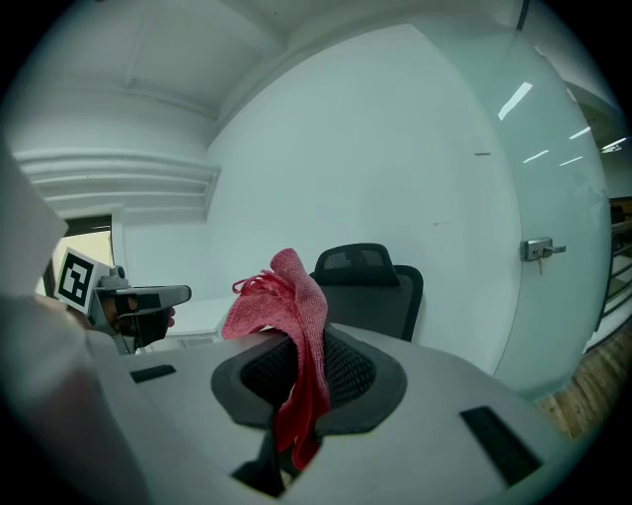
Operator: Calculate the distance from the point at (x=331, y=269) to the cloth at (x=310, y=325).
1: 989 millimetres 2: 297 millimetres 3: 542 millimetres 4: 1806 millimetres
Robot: 3: 542 millimetres
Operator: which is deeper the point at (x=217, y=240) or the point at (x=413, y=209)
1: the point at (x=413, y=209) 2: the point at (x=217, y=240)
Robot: 2: the point at (x=217, y=240)
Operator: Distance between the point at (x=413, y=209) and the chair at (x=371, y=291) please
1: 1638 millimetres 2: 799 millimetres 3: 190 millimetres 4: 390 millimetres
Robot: 4: 390 millimetres
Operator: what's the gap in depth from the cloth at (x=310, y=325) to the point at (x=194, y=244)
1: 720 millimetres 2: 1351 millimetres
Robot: 2: 1351 millimetres
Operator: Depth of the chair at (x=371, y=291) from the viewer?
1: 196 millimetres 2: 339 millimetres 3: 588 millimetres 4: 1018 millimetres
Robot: 3: 588 millimetres
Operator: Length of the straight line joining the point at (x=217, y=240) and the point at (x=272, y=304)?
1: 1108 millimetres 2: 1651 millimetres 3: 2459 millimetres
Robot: 2: 1651 millimetres
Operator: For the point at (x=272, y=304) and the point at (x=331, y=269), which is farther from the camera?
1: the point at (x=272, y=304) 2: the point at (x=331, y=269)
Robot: 2: the point at (x=331, y=269)
